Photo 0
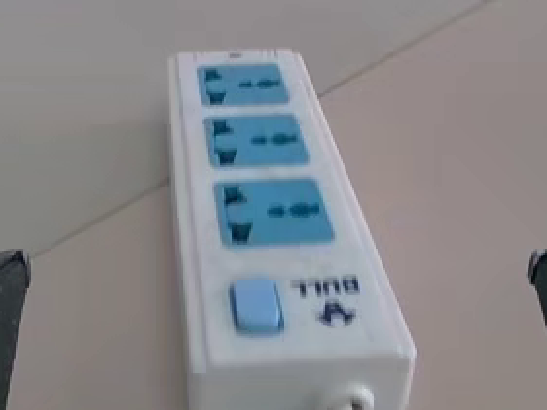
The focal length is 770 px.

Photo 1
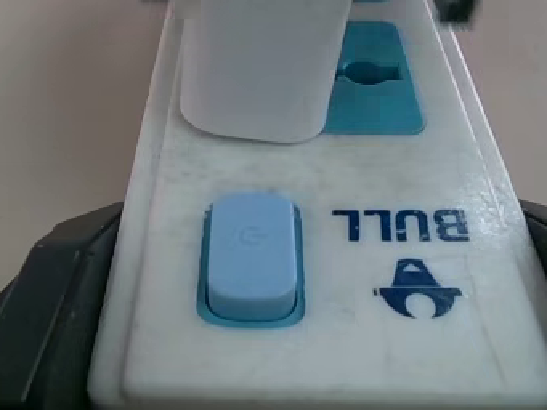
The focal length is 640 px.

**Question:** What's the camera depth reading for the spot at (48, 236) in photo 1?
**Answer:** 85 mm

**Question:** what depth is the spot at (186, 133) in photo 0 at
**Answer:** 267 mm

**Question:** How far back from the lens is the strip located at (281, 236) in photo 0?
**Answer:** 224 mm

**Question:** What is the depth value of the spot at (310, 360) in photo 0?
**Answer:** 190 mm

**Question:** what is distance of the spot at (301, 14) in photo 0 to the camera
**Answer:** 437 mm

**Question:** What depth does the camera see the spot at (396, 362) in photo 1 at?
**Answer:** 74 mm

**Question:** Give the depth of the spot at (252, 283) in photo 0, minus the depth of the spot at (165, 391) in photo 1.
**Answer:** 135 mm

